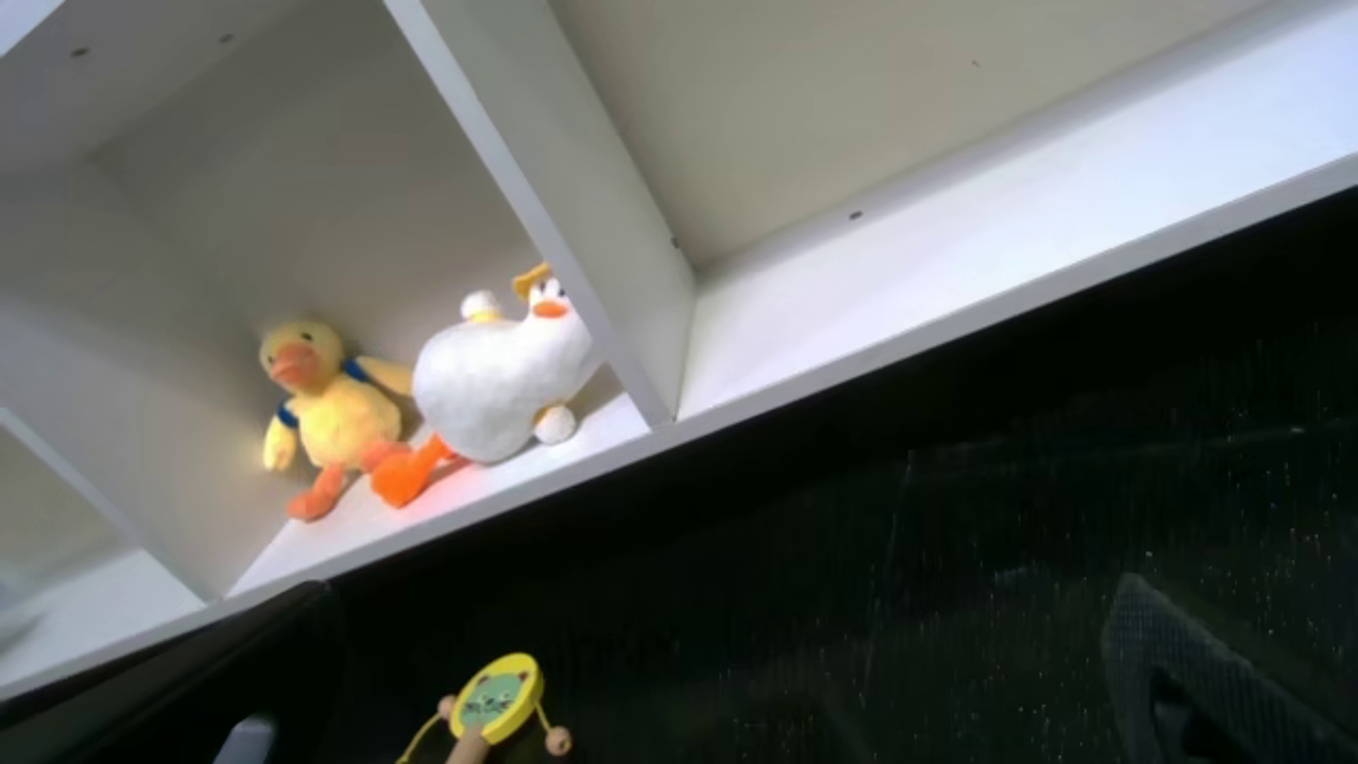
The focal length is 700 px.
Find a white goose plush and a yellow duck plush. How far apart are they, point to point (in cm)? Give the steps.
White goose plush: at (501, 370), depth ≈ 35.2 cm
Yellow duck plush: at (336, 412), depth ≈ 47.3 cm
Difference in the image plane ≈ 14.6 cm
Depth difference = 47.3 − 35.2 = 12.1 cm
Total distance = √(difference in the image plane² + depth difference²) = √(14.6² + 12.1²) = 19.0 cm
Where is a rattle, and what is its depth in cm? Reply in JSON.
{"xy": [497, 701], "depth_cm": 35.2}
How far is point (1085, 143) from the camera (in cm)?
36.0
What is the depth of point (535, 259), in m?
0.47
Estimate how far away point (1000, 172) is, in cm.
38.2
